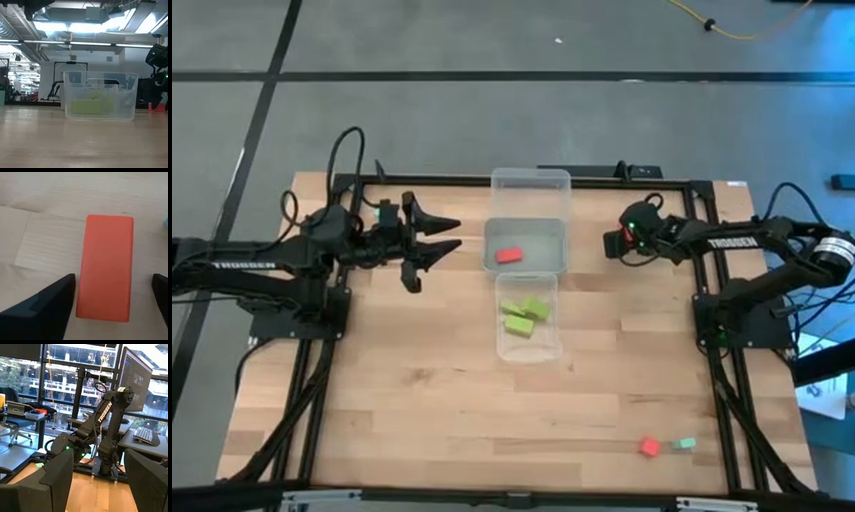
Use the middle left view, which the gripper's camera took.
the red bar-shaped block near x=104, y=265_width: 3.1 cm
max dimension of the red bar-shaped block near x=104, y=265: 6.5 cm
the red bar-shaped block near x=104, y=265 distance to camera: 9.3 cm
